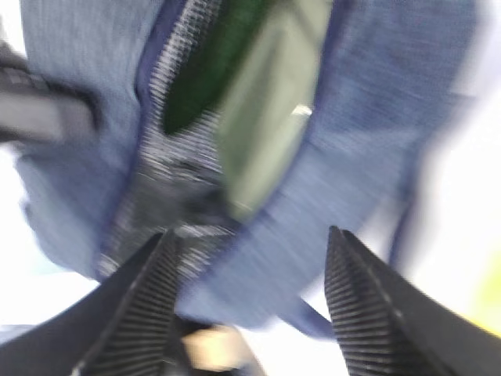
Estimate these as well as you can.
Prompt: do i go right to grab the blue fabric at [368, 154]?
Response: Yes.

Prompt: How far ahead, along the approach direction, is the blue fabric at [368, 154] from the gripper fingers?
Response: About 2.1 inches.

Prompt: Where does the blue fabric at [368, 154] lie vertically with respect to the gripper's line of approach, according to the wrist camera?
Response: Nudge it 0.5 inches up.

